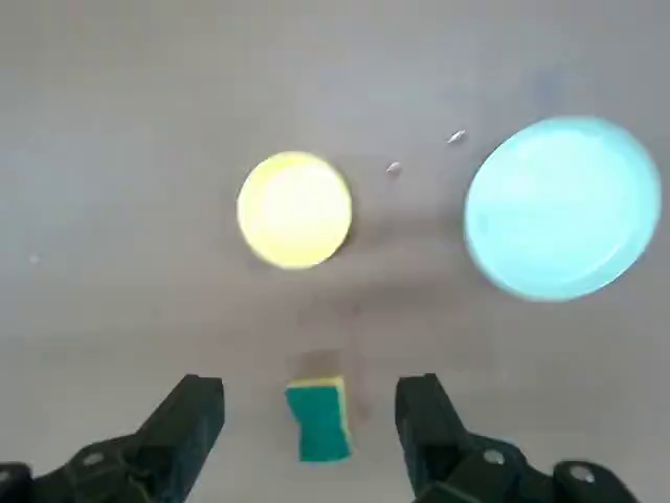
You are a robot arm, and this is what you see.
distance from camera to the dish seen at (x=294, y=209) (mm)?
459
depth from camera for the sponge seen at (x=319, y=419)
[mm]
493
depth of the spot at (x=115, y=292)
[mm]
528
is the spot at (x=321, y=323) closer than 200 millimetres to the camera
no
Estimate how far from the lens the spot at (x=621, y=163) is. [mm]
400
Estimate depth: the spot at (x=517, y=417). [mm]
484
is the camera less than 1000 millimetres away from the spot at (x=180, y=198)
yes
